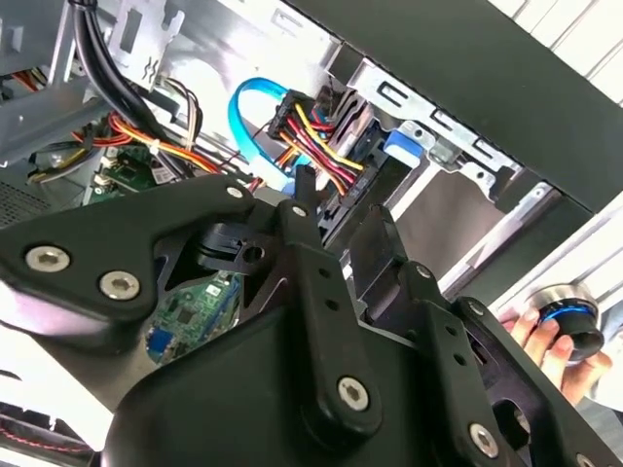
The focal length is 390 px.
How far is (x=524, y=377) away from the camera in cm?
10.0

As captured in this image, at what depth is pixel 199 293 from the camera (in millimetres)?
412

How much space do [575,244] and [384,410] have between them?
1.282ft

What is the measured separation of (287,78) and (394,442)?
0.288 meters

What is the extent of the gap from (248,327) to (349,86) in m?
0.107

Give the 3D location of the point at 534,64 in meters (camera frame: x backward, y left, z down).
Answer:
(-0.136, -0.080, -0.059)

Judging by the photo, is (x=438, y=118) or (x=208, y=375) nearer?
(x=208, y=375)

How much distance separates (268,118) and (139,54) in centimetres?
10.8

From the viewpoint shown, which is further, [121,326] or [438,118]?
[438,118]

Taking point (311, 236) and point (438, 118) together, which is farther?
point (438, 118)

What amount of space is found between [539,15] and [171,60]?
0.280 metres

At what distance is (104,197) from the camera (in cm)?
35.7

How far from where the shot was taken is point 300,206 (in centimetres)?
12.0

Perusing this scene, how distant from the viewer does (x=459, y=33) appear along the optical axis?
0.132m

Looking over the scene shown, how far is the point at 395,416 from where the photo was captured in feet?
0.240

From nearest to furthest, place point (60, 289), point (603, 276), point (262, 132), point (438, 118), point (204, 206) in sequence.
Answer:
point (60, 289)
point (204, 206)
point (438, 118)
point (262, 132)
point (603, 276)

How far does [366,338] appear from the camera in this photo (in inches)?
3.49

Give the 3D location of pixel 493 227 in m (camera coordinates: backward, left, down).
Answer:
(-0.180, -0.085, -0.002)

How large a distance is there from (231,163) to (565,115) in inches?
10.30

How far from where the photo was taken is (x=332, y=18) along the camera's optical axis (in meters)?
0.132

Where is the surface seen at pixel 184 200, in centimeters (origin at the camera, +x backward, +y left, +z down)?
(-9.8, 3.2, -0.8)

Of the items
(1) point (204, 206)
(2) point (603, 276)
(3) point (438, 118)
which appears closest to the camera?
(1) point (204, 206)

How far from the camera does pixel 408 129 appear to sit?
6.51 inches
